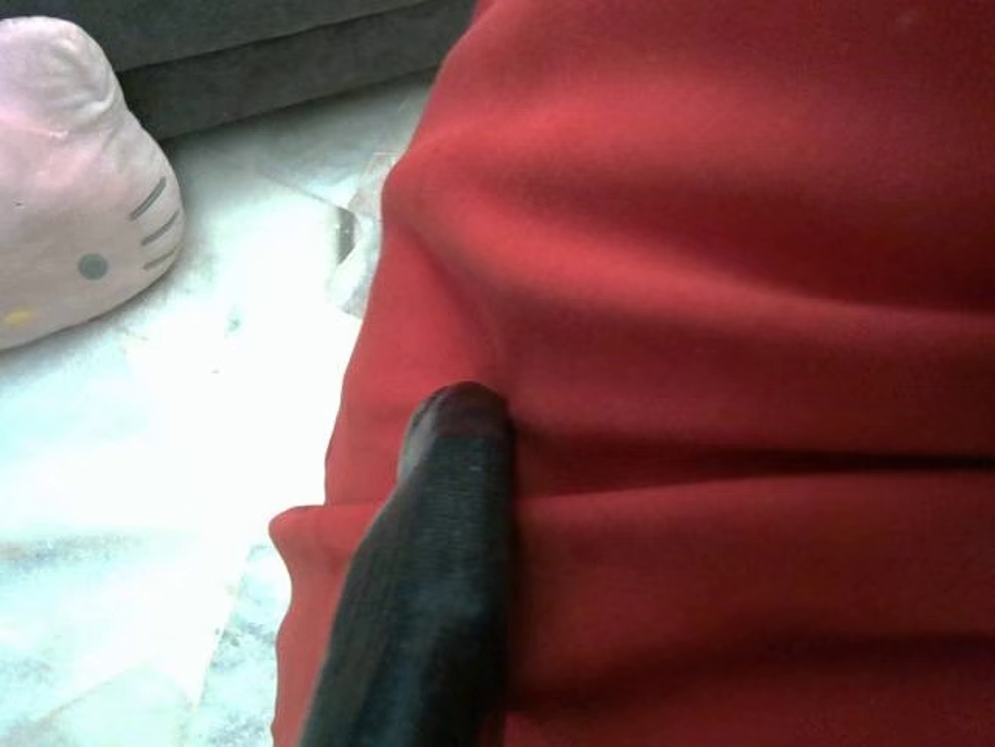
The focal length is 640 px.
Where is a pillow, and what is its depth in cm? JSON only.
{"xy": [78, 173], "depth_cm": 68.1}
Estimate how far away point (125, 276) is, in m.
0.783
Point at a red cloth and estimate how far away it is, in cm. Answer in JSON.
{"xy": [700, 312], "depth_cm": 6.5}
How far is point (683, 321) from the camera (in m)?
0.066
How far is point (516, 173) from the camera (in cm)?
8.3
